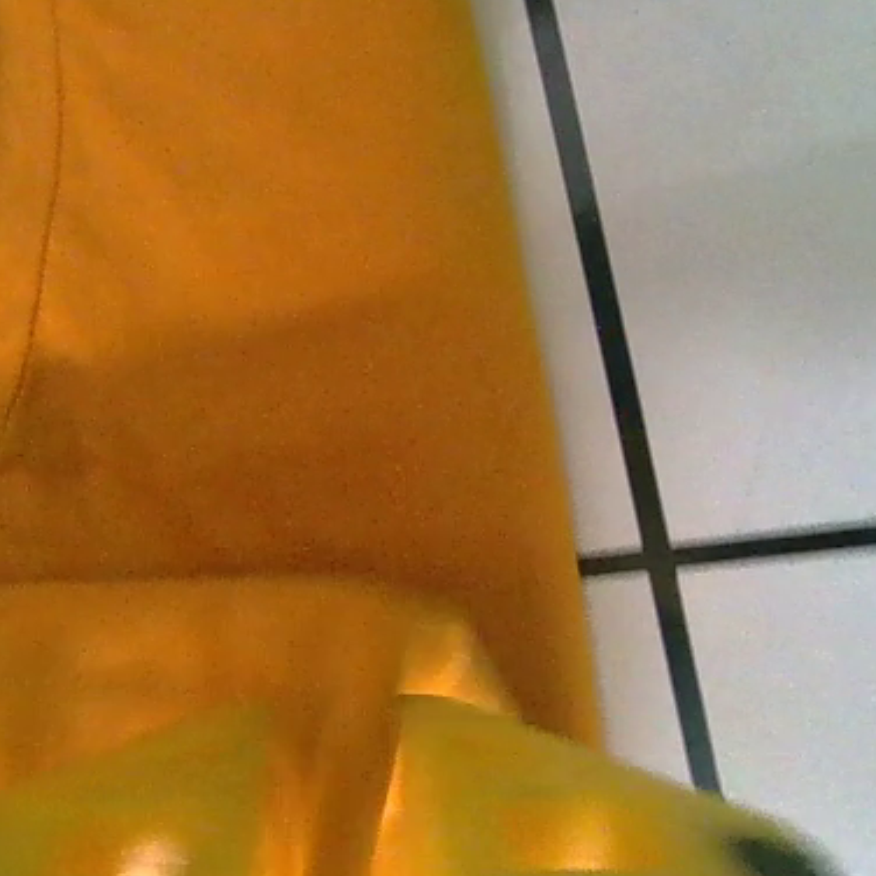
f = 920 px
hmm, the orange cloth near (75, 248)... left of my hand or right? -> left
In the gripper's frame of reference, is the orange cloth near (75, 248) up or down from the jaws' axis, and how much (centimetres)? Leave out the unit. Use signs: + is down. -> -2.7
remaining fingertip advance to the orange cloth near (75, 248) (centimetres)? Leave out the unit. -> 8.5
